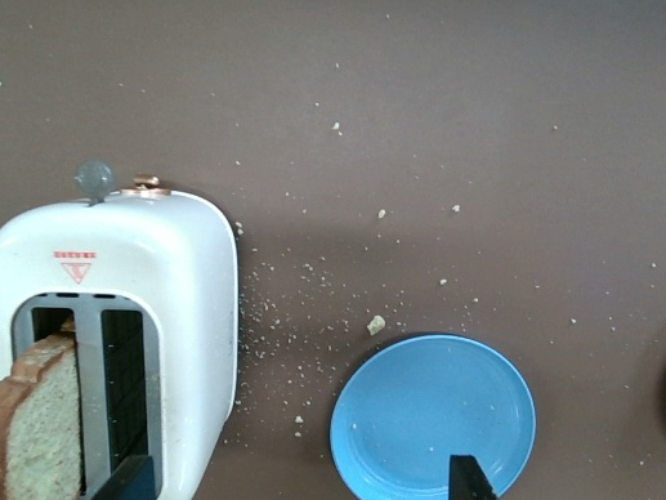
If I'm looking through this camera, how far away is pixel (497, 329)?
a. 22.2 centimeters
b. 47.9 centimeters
b
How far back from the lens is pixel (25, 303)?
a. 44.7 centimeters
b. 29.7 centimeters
b
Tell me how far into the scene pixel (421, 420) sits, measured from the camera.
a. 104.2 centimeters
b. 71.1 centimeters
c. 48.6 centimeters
c
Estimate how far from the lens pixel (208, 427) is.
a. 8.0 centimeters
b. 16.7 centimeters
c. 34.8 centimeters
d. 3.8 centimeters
c
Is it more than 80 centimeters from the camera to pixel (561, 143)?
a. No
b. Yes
a
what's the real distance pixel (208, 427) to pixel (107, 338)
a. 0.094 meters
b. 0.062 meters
a
